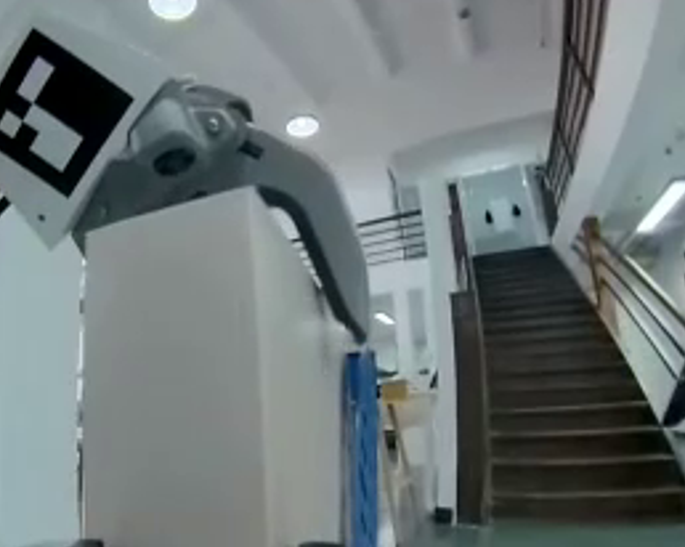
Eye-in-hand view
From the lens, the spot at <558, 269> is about 5.26 m away.
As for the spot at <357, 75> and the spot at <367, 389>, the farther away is the spot at <357, 75>.
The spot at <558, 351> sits 3.58 m from the camera.
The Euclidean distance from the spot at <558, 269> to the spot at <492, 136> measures 3.02 m.
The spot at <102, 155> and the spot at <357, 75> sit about 8.18 m from each other.
